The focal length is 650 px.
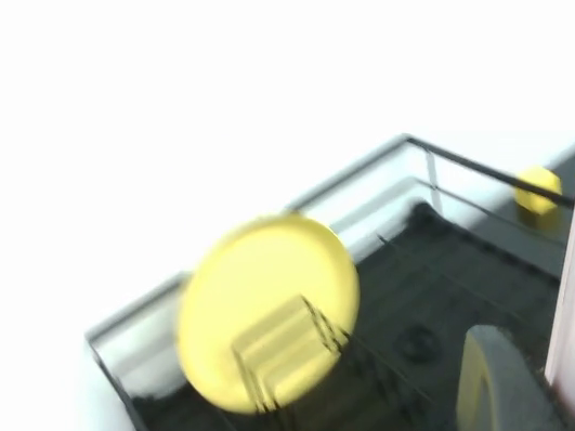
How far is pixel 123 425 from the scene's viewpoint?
0.699 metres

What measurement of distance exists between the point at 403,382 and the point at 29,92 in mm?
436

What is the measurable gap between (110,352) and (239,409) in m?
0.147

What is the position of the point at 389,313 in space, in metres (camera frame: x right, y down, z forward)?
(0.115, 0.111, 0.740)

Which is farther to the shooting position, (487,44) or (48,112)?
(487,44)

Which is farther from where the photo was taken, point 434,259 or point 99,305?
point 434,259

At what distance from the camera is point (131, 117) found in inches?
22.67

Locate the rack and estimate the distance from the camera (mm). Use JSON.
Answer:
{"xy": [453, 258], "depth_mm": 784}

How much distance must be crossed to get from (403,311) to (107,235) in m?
0.336

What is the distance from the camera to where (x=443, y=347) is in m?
0.680

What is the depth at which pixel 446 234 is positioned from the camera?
823 mm

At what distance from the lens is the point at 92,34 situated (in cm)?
53.1

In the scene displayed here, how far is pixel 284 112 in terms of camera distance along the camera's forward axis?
25.91 inches

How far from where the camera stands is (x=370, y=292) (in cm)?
77.3

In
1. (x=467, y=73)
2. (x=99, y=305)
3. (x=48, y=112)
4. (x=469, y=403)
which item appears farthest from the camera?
(x=467, y=73)

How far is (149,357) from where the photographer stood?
2.294 feet

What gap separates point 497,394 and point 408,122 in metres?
0.687

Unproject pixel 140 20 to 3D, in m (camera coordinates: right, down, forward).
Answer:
(-0.123, -0.163, 0.548)
